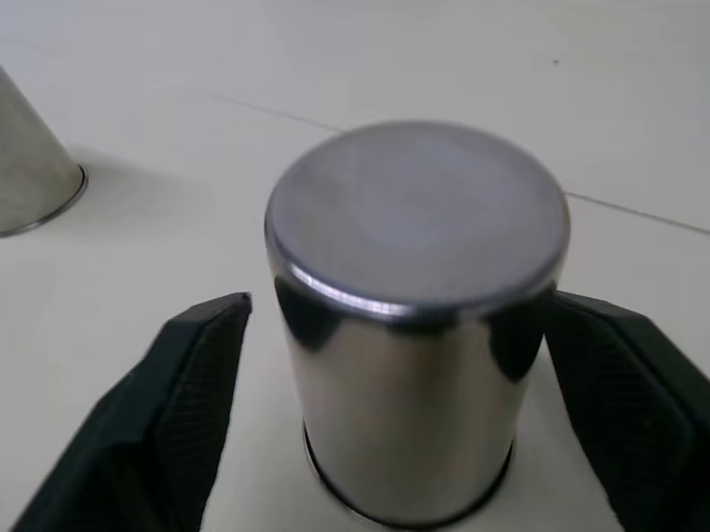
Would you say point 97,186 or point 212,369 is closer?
point 212,369

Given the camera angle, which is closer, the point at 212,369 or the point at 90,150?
the point at 212,369

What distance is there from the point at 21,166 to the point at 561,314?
0.216 meters

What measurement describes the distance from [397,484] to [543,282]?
5.4 cm

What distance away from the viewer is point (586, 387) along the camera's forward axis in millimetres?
77

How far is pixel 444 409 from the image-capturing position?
0.079 metres

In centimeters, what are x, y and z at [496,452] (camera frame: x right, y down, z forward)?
(3.2, 4.1, 9.5)

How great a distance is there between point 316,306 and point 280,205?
22mm

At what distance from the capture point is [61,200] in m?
0.205

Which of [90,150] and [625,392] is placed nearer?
[625,392]

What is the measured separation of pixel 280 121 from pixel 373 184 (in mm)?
180

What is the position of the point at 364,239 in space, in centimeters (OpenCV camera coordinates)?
(0.3, -0.4, 7.5)

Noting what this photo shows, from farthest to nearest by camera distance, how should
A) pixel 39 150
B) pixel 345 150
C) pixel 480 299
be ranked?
pixel 39 150 → pixel 345 150 → pixel 480 299

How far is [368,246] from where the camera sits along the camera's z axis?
74 millimetres

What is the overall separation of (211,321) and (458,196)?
50mm

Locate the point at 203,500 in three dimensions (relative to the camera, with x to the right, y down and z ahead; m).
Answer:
(-0.024, 0.038, 0.071)

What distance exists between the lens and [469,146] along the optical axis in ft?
0.297

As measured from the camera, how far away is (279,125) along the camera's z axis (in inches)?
9.57

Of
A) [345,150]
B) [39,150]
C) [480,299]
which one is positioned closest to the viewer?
[480,299]

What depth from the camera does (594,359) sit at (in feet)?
0.244

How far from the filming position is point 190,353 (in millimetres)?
67

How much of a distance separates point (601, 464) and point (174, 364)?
0.072 meters

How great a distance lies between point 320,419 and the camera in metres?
0.093
